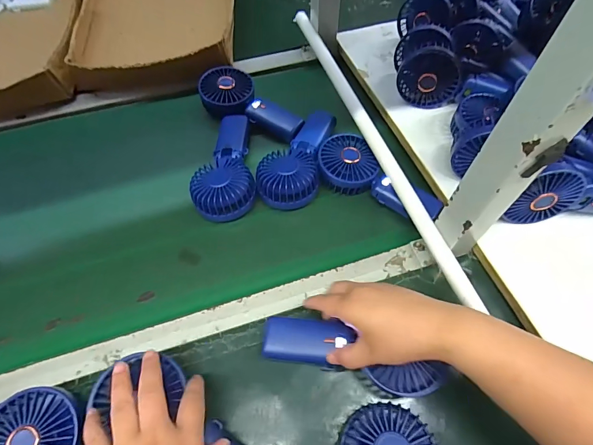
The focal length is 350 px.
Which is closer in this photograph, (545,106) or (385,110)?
(545,106)

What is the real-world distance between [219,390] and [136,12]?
778 mm

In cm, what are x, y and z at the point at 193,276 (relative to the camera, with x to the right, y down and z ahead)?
(-13.2, 7.0, 45.5)

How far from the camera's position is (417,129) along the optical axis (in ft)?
1.739

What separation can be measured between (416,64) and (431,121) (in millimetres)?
87

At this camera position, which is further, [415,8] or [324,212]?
[415,8]

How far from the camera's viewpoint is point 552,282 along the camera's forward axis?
0.571m

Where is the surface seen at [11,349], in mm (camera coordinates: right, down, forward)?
(-339, 151, 421)

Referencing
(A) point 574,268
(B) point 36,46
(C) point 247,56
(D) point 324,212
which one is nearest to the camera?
(D) point 324,212

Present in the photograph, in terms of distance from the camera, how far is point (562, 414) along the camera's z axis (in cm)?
25.3

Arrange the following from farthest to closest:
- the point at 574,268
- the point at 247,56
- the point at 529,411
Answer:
the point at 247,56
the point at 574,268
the point at 529,411

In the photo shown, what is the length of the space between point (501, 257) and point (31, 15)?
1.040 m

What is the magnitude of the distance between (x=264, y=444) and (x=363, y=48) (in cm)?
61.8

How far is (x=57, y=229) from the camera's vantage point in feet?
1.616

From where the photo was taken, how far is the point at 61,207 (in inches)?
20.02

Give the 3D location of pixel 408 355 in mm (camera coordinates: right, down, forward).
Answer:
(95, 112, 299)

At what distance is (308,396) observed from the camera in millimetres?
375

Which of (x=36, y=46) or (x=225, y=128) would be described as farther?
(x=36, y=46)

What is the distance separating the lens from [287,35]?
0.690 m

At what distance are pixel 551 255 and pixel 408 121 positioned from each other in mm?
318

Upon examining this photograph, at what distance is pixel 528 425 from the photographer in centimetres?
27.1

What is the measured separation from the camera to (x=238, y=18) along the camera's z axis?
2.393 ft

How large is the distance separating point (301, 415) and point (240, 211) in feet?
0.830
